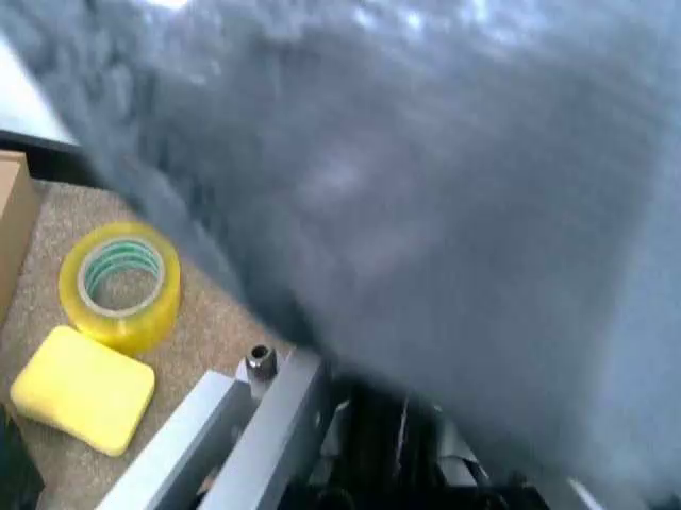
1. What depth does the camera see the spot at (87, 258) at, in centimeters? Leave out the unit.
39
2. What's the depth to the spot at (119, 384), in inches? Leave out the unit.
14
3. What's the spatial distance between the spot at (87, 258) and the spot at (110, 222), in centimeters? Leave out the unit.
8
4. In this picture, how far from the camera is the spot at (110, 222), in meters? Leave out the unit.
0.46
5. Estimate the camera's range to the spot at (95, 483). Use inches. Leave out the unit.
13
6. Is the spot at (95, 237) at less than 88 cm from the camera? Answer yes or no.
Yes.
